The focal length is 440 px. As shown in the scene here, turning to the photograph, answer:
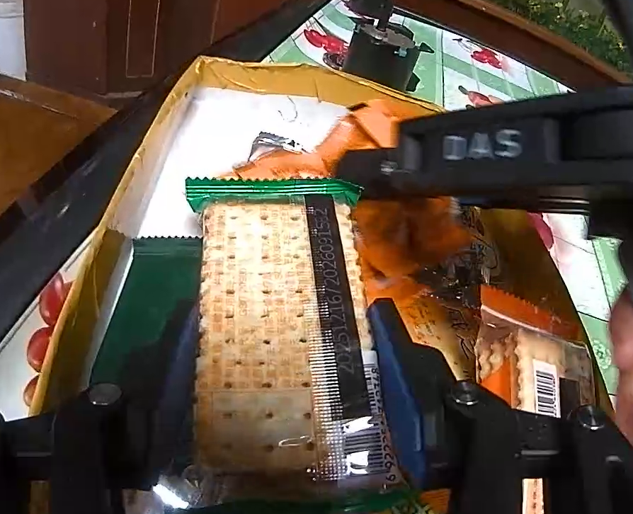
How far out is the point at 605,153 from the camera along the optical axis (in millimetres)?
71

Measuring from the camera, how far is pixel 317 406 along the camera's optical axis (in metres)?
0.102

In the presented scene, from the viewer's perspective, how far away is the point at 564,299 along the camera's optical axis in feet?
0.585

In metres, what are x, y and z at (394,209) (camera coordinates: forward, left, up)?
(0.166, -0.030, 0.018)

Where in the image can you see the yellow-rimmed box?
(289, 77)

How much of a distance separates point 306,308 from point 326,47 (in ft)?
1.181

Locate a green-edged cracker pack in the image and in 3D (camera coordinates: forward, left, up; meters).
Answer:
[275,343], at (0.110, 0.010, -0.022)

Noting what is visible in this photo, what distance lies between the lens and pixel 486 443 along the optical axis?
2.72 inches

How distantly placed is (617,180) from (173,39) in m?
1.544

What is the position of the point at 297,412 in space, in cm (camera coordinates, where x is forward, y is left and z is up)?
(10.0, 0.4, -3.8)

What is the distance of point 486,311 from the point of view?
130 mm

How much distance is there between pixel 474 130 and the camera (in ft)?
0.301

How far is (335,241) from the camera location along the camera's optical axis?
13.1 cm

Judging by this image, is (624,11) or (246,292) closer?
(624,11)

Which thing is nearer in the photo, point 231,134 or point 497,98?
point 231,134

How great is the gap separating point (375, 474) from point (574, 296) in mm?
226

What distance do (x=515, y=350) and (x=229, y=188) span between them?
0.107 meters

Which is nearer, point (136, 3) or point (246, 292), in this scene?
point (246, 292)

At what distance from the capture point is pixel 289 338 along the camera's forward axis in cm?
11.1
